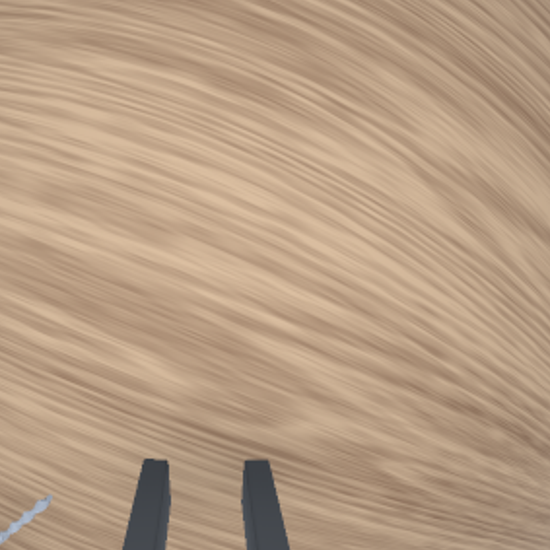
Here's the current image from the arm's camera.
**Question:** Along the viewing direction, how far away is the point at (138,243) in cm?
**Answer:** 9.6

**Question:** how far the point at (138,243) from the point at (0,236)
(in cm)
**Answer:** 4.2

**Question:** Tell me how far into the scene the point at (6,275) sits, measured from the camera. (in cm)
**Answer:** 8.9

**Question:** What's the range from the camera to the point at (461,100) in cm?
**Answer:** 10.7

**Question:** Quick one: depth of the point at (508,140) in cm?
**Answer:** 11.2

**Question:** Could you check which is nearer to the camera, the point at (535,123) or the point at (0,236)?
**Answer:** point at (0,236)

